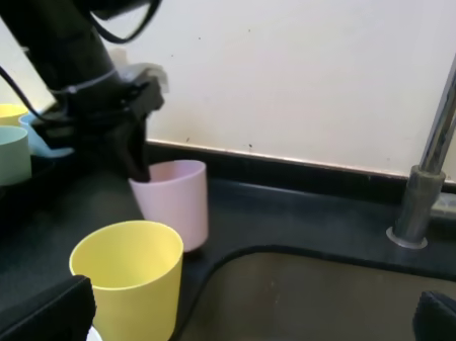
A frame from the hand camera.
Q: How far forward, along the gripper's axis, is the faucet near 428,203 from the tips of the jaws?
Options: 26.4 centimeters | 15.3 centimeters
A: 26.4 centimeters
Q: Which way is the faucet near 428,203, left or right of the gripper jaws?
Options: right | left
A: right
Q: How much space is there between your fingertips and the yellow cup near 128,256?
Options: 36.6 centimeters | 20.9 centimeters
A: 20.9 centimeters
